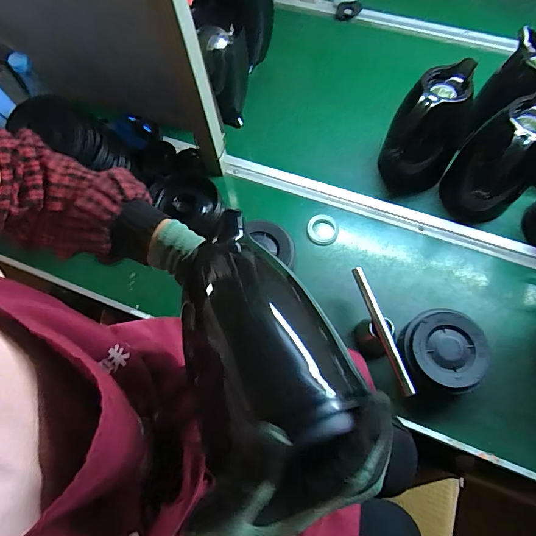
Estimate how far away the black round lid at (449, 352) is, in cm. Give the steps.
Edges: (397, 349), (489, 349)
Real span ≈ 13.4 cm
Span in the image = 489 − 397 = 92 px
Focal length ≈ 360 px
Distance from the camera = focal length × real span ÷ span in the image = 360 × 13.4 ÷ 92 = 52.4 cm
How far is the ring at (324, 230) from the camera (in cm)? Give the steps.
Edges: (306, 230), (338, 230)
Real span ≈ 6.0 cm
Span in the image = 338 − 306 = 32 px
Distance from the camera = focal length × real span ÷ span in the image = 360 × 6.0 ÷ 32 = 67.5 cm
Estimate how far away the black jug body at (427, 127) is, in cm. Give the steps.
Edges: (465, 58), (406, 196)
Real span ≈ 25.9 cm
Span in the image = √((465 − 406)² + (196 − 58)²) = 150 px
Distance from the camera = focal length × real span ÷ span in the image = 360 × 25.9 ÷ 150 = 62.2 cm
